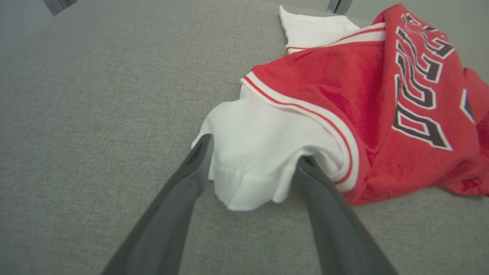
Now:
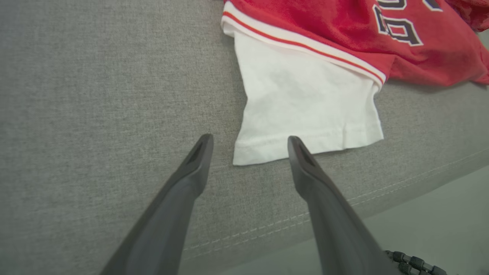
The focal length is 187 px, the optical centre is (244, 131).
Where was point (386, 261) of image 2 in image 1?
on the gripper
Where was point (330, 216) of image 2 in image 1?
on the gripper
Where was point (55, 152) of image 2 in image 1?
[197, 241]
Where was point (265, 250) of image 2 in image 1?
out of view
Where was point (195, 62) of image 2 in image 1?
hidden
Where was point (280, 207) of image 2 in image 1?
out of view
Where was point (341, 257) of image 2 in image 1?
on the gripper
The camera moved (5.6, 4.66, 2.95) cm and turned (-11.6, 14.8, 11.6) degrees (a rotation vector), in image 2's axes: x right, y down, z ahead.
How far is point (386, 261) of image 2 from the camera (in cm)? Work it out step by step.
Same point in image 1: it moves with the camera, so can't triangulate
Depth ≈ 4.8 cm
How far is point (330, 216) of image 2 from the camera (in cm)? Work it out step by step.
Same point in image 1: it moves with the camera, so can't triangulate
Depth ≈ 6.2 cm
